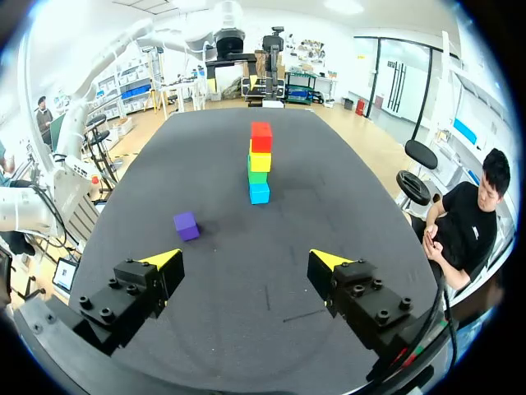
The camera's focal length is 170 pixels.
- depth of the purple cube near (186, 230): 0.23 meters
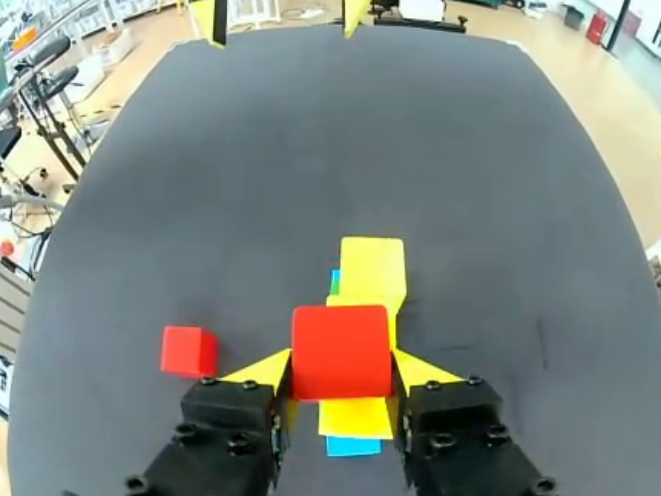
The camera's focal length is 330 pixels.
- depth of the red cube near (341, 347): 0.10 meters
